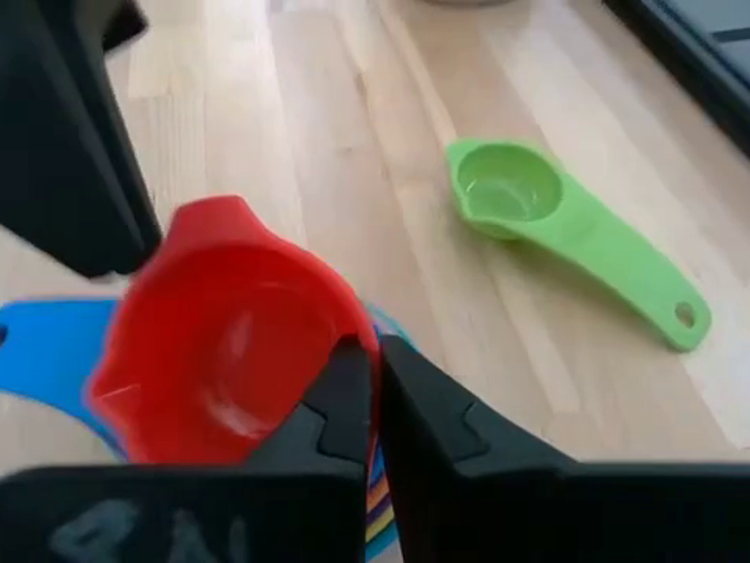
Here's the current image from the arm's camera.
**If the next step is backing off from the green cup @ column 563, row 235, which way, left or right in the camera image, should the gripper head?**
Left

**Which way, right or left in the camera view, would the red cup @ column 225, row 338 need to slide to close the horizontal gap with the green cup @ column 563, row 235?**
Right

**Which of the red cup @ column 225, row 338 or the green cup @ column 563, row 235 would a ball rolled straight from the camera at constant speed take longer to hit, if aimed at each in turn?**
The green cup

